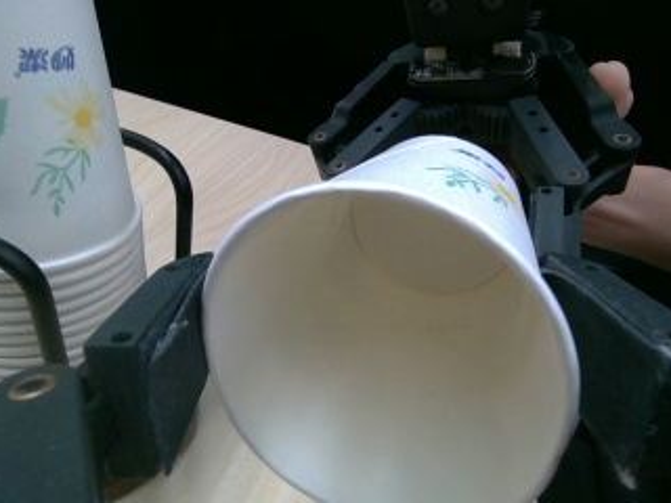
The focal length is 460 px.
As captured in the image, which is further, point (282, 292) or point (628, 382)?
point (282, 292)

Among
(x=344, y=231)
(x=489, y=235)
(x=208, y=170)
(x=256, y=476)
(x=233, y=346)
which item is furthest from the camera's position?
(x=208, y=170)

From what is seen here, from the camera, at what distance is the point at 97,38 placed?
134 mm

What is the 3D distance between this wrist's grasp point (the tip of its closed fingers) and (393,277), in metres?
0.024

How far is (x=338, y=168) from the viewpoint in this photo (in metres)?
0.173

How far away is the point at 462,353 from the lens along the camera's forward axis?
105 millimetres

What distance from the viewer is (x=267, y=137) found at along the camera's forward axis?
0.564m

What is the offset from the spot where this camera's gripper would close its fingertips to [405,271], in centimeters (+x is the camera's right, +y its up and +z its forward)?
(1.2, 0.2, 2.0)

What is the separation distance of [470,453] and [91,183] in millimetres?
128

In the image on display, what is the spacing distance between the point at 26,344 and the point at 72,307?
2.0cm

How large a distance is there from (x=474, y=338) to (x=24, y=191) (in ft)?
0.414

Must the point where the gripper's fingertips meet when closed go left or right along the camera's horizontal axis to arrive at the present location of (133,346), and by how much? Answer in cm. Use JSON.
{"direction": "left", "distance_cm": 3.7}

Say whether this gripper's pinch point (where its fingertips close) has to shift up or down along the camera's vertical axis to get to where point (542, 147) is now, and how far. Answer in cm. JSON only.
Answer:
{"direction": "up", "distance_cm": 4.1}

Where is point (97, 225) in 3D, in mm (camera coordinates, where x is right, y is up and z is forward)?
(-77, 8, 146)

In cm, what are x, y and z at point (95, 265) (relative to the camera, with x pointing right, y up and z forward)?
(-7.9, -0.4, 14.9)

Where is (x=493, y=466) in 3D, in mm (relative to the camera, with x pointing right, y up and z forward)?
(28, -38, 80)

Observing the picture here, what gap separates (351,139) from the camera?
185 mm

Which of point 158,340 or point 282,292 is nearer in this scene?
point 158,340

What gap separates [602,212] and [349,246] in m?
0.218

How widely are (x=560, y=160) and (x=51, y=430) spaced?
0.481ft

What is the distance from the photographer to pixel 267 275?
0.094 meters

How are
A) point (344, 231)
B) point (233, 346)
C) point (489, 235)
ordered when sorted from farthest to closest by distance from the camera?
point (344, 231) > point (233, 346) > point (489, 235)

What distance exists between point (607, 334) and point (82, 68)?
0.142m

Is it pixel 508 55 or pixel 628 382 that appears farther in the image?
pixel 508 55

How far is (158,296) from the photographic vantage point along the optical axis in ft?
0.250

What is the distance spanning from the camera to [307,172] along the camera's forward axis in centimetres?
50.3

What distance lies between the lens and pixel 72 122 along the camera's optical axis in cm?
12.8
